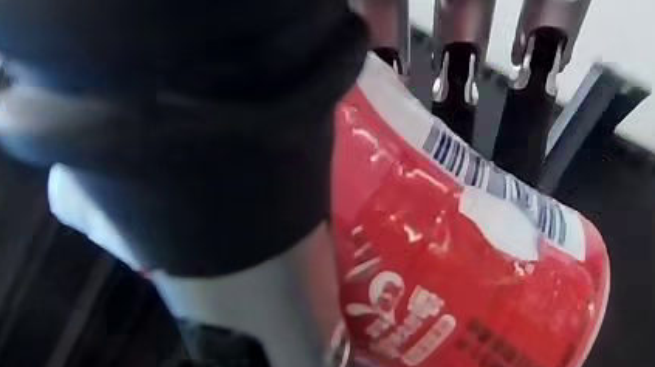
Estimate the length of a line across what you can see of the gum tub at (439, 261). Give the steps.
Real span ≈ 5.1 cm
Edges: (363, 361), (506, 174)
Span in pixels = √((506 - 363)² + (361 - 174)²) = 235 px
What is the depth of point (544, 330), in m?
0.09
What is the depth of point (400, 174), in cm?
9.2
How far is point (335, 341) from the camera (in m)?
0.08
